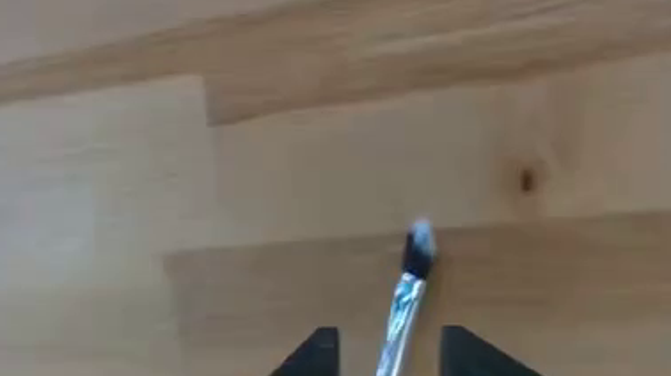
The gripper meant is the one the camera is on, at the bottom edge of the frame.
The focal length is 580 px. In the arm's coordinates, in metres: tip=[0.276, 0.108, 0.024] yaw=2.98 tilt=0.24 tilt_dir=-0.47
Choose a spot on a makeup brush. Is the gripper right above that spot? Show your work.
Makeup brush: pixel (393, 325)
Going straight down, the gripper lands at: (420, 290)
Error right in the picture ≈ -0.006 m
Error up in the picture ≈ -0.010 m
Picture right, in the arm's axes = (cos(yaw), sin(yaw)) = (cos(2.98), sin(2.98)) = (-0.987, 0.161)
Picture up, in the arm's axes = (-sin(yaw), cos(yaw)) = (-0.161, -0.987)
Move = error right * picture right + error up * picture up = -0.006 * (-0.987, 0.161) + (-0.010) * (-0.161, -0.987) = (0.008, 0.009) m
New position = tip + move = (0.276, 0.108) + (0.008, 0.009) = (0.284, 0.117) m
Distance to move = sqrt(0.008^2 + 0.009^2) = 0.012 m
Lined up (within 0.02 m)? 0.012 < 0.02, so yes
